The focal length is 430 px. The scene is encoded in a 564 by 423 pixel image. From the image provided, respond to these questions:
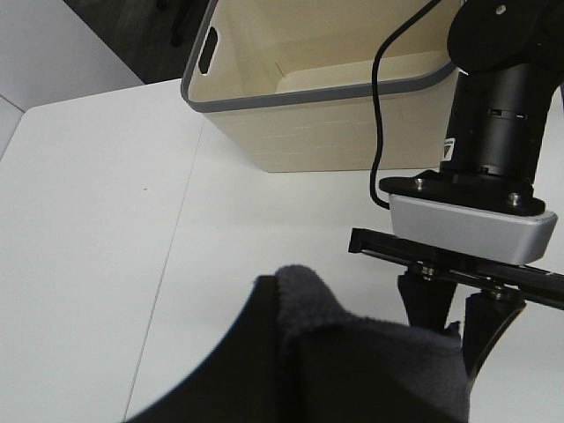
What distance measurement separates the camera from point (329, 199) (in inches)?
26.10

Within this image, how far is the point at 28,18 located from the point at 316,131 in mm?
1074

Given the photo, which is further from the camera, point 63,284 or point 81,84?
point 81,84

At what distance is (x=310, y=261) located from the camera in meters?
0.63

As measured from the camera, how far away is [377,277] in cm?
57.9

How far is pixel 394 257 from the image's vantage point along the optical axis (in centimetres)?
35.2

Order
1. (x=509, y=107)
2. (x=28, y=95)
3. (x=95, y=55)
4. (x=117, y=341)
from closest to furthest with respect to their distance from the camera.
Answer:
(x=509, y=107), (x=117, y=341), (x=28, y=95), (x=95, y=55)

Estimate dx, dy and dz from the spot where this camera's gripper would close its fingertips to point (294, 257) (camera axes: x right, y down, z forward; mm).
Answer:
(21, 65, 522)

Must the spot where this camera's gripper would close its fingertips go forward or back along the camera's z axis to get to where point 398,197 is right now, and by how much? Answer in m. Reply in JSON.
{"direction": "forward", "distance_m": 0.203}

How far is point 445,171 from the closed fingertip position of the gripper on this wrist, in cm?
24.0

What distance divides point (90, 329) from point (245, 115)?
0.47 metres

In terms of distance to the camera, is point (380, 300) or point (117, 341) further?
point (117, 341)

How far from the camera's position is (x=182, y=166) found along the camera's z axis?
2.719 ft

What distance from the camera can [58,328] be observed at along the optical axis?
77.3 centimetres

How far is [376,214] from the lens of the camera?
2.031 feet

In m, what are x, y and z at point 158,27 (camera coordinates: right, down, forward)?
(-0.732, -0.986, 2.626)

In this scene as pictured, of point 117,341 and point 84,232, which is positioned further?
point 84,232

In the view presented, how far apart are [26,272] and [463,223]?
0.87m

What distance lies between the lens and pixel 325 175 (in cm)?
68.5

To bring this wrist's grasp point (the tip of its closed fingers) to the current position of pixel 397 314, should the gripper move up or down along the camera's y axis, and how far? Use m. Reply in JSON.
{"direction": "down", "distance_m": 0.121}

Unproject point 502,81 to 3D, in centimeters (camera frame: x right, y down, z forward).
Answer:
(15.2, -7.6, 29.9)

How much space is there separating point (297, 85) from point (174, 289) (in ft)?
1.36

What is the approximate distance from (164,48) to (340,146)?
7.175 feet

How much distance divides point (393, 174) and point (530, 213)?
366 millimetres

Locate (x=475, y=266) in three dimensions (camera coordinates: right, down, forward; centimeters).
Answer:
(13.7, 5.2, 30.7)

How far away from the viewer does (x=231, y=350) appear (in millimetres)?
80

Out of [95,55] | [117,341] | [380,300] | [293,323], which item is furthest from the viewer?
[95,55]
